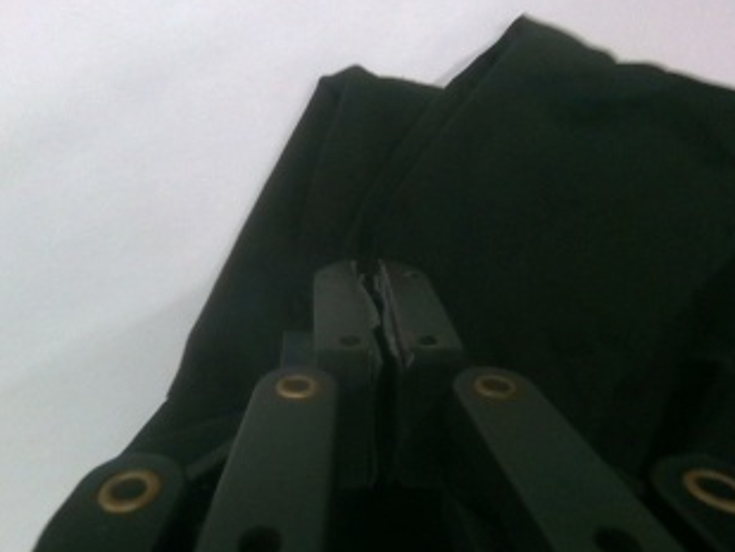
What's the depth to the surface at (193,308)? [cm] Roughly 10.8 centimetres from the viewpoint.
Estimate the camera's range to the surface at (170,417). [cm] Roughly 9.9 centimetres from the viewpoint.
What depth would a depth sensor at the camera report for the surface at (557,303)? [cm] I'd say 13.0 centimetres.
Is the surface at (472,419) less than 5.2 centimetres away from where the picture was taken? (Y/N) N
